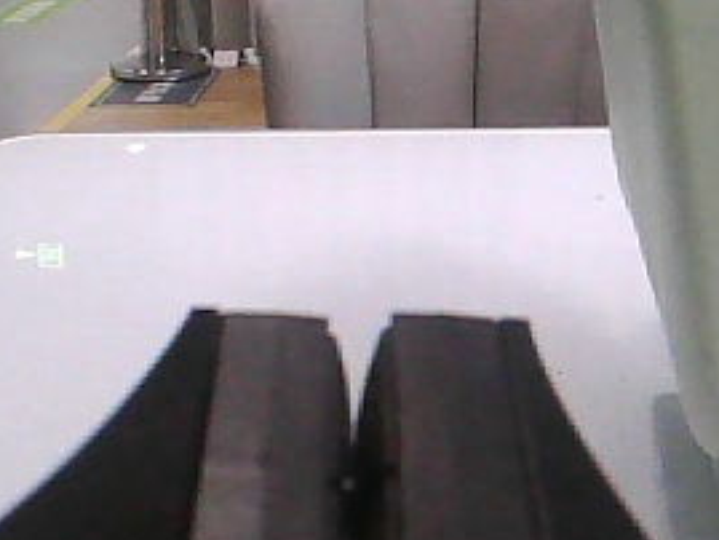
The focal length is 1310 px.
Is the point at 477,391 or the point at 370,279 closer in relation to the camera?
the point at 477,391

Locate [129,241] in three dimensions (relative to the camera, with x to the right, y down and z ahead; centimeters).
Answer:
(-13.3, -1.6, 76.4)

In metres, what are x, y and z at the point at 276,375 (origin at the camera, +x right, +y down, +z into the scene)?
(-0.007, 0.008, 0.108)

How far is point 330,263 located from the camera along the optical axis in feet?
2.387

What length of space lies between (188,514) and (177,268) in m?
0.643

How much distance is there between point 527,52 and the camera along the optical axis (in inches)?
57.64

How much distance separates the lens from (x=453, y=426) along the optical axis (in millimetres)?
100

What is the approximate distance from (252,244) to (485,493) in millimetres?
667

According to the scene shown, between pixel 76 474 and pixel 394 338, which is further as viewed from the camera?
pixel 394 338

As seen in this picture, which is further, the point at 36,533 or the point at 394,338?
the point at 394,338

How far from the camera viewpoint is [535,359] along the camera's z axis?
110mm

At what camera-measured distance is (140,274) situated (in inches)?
28.28

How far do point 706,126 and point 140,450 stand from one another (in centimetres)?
24.7

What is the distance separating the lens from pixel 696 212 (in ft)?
1.074

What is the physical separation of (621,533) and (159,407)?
0.035 m

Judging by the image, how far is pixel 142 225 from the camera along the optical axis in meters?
0.786

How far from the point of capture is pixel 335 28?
4.699 ft
